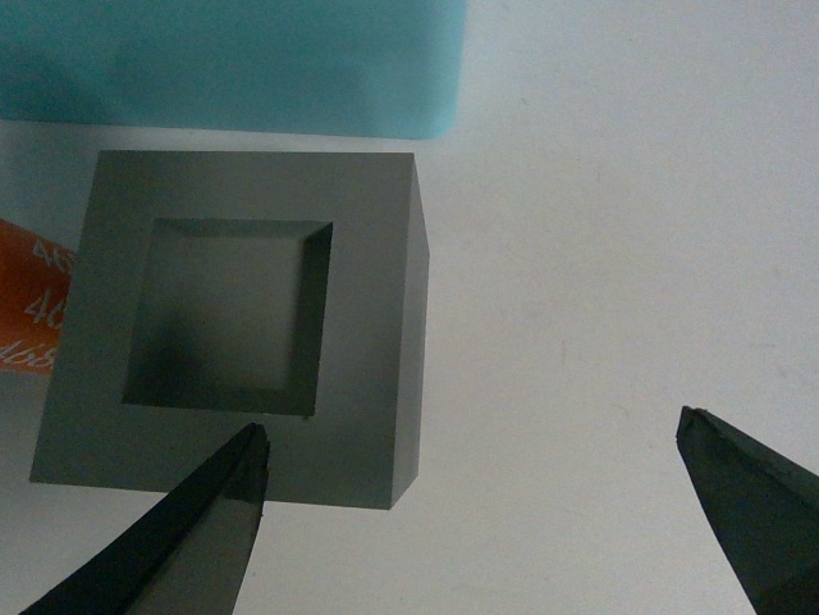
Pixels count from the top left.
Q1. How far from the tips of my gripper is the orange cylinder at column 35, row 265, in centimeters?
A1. 13.6

